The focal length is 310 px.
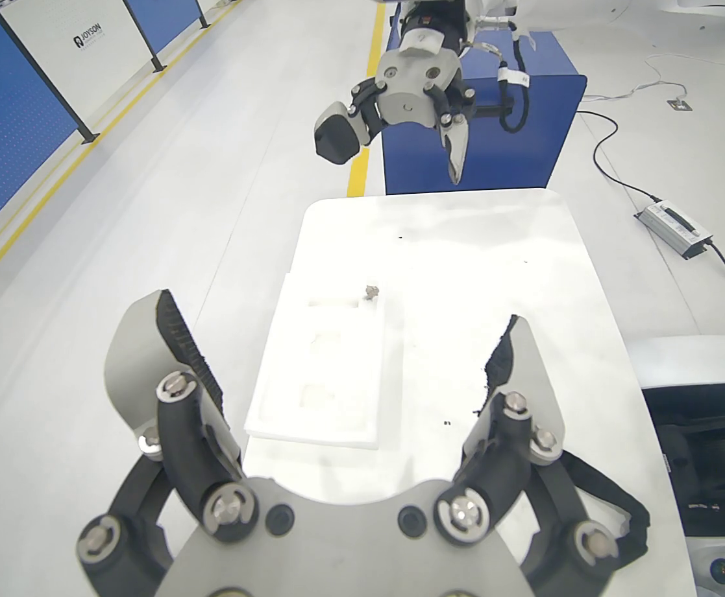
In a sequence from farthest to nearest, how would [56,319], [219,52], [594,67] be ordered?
1. [219,52]
2. [594,67]
3. [56,319]

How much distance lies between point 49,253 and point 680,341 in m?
3.021

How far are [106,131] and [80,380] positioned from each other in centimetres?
261.8

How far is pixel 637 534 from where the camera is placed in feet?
1.129

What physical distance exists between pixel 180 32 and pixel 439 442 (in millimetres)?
5324

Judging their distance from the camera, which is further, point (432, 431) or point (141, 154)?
point (141, 154)

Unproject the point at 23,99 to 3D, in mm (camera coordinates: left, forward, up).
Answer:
(2556, 2010, 1515)

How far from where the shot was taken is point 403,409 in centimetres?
48.6

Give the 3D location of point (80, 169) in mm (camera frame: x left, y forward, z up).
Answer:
(2314, 2344, 1066)

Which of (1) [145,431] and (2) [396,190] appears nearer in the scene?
(1) [145,431]

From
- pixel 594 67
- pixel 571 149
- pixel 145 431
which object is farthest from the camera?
pixel 594 67

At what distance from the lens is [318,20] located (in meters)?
3.401

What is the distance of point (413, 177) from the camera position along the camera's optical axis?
80.9cm

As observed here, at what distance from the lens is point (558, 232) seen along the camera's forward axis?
0.648 meters

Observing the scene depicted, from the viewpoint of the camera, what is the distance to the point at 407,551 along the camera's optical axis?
56 mm

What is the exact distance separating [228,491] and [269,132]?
2.536 meters

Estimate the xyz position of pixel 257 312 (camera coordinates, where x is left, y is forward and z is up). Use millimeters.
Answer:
(468, 1363, -61)

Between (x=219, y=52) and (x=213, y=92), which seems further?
(x=219, y=52)

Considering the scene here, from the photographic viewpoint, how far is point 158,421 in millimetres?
73

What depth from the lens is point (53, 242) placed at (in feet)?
6.077

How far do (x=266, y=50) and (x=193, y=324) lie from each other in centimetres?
324.5

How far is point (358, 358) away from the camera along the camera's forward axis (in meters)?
0.502

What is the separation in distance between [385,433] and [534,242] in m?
0.482
